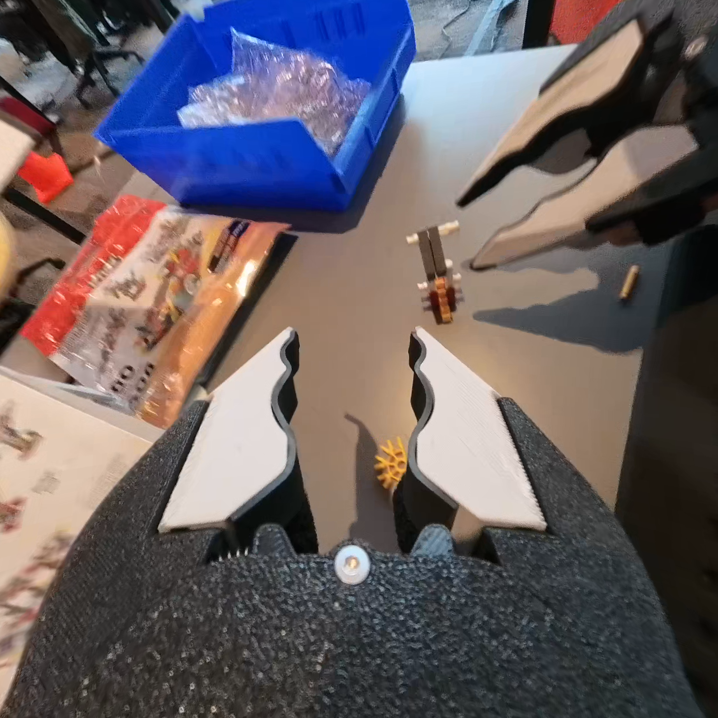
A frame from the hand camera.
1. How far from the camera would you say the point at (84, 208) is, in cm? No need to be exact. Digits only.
213
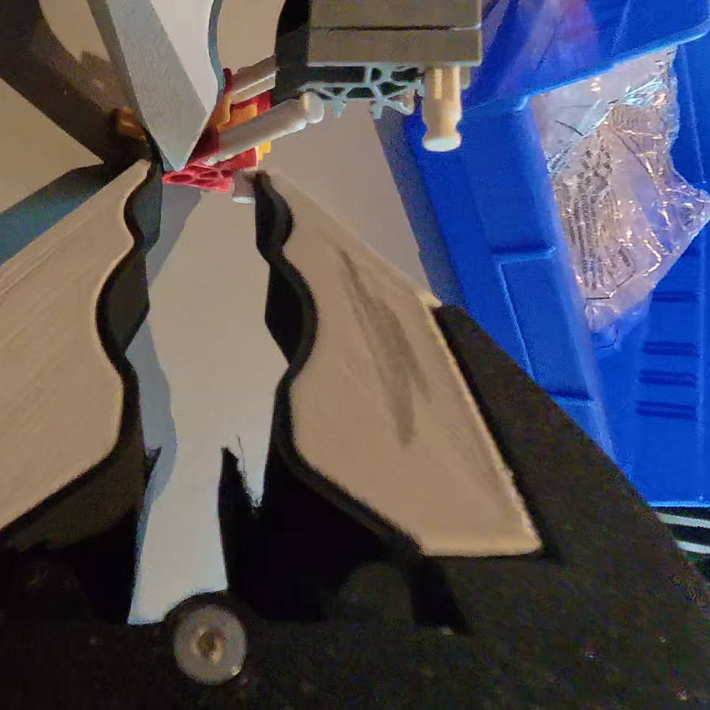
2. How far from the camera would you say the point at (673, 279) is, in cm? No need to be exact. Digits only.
44
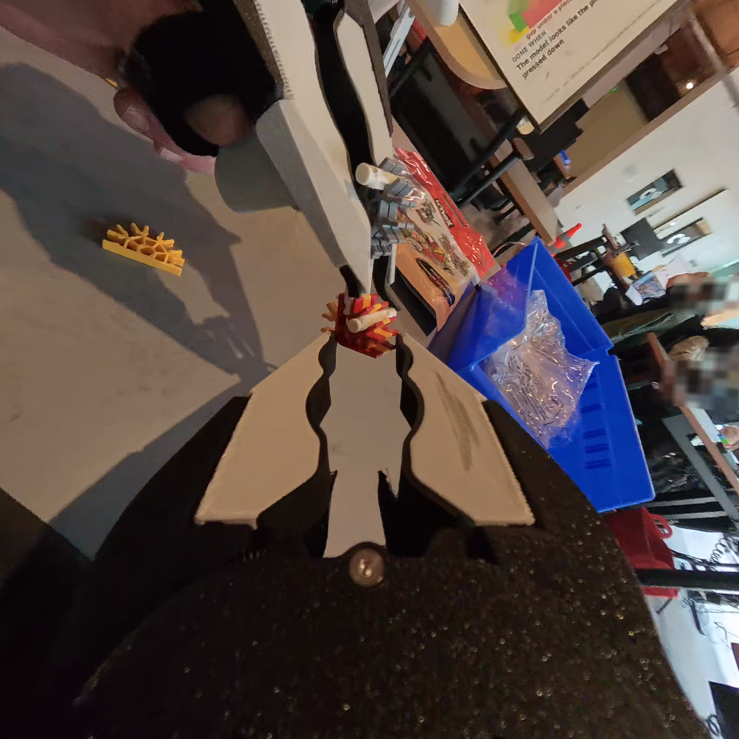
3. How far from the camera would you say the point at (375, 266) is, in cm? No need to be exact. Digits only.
14
